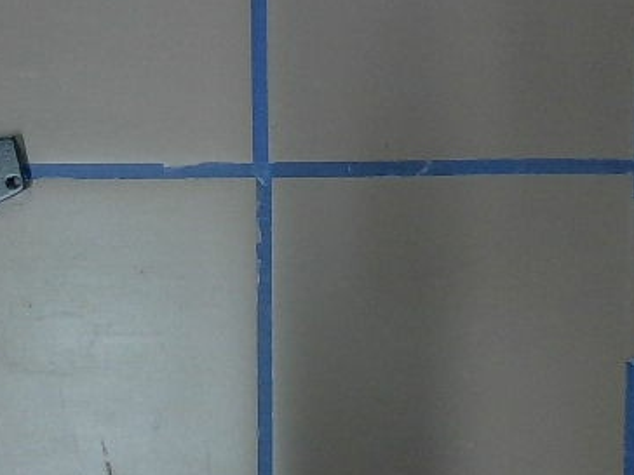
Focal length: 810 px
### Give me the range from the camera to the spot at column 408, row 9. In cm, please. No need to be exact. Return JSON.
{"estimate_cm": 52}

### the spot at column 131, row 89 further than 30 cm from cam
Return JSON.
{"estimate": true}

### The spot at column 408, row 98 to the spot at column 371, row 341, how far in cm? No need to be exact. Return JSON.
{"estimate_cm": 16}

